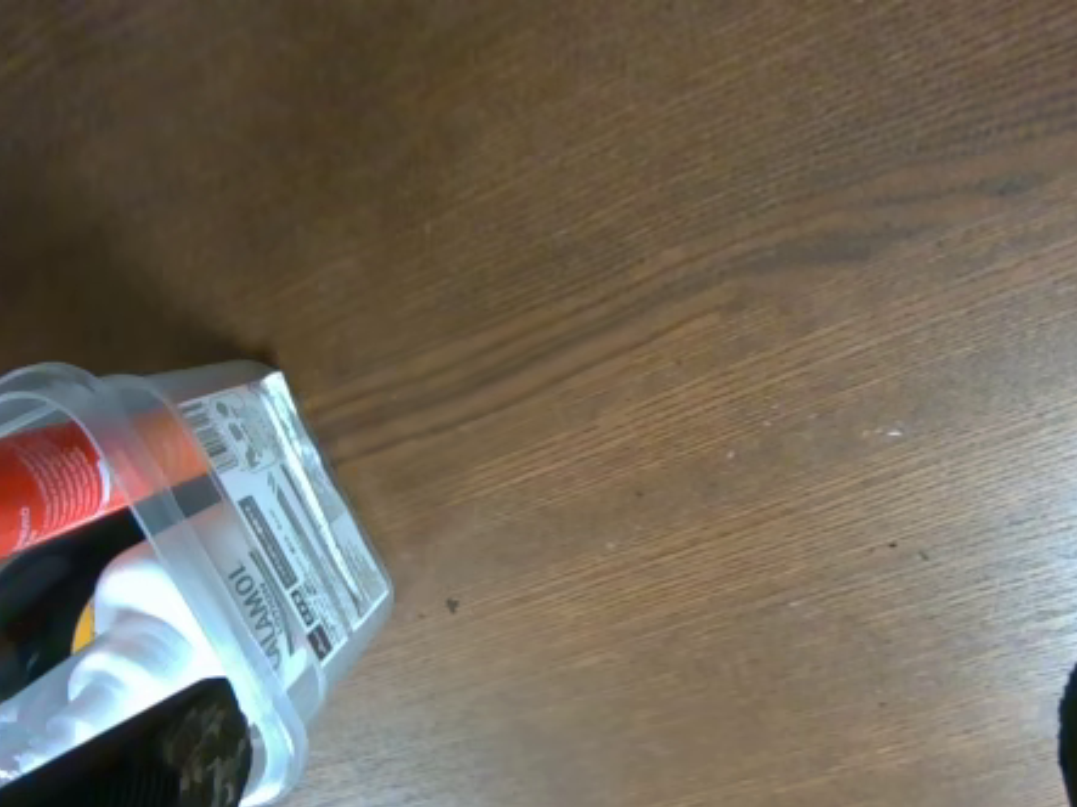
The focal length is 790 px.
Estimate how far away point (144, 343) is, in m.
0.299
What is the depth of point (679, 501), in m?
0.285
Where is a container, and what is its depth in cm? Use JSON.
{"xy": [275, 567], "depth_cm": 23.9}
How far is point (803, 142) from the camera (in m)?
0.251
